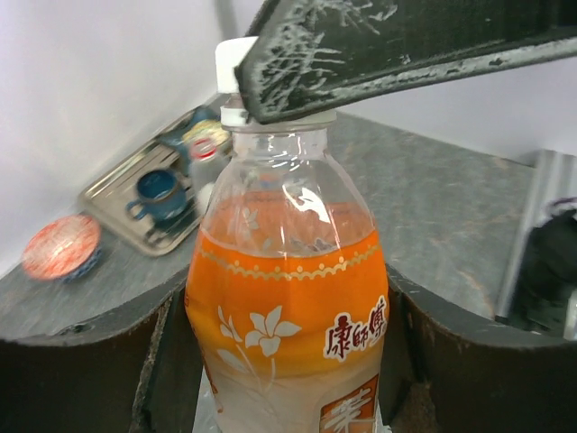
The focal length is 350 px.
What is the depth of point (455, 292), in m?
0.507
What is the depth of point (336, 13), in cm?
7.0
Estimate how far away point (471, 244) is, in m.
0.556
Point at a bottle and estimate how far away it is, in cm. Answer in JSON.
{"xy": [287, 301], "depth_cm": 8.0}
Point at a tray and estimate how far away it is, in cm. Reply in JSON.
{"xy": [105, 198], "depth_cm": 67.9}
